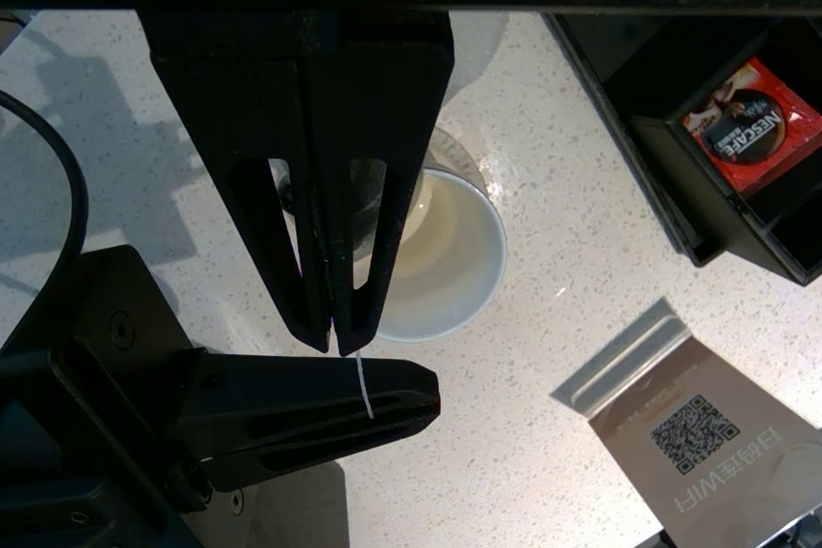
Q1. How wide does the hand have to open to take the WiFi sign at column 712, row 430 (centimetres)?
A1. 9.8

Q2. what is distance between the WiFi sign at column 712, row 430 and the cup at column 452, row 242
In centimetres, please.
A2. 20.3

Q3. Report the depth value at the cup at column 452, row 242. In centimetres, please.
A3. 32.2

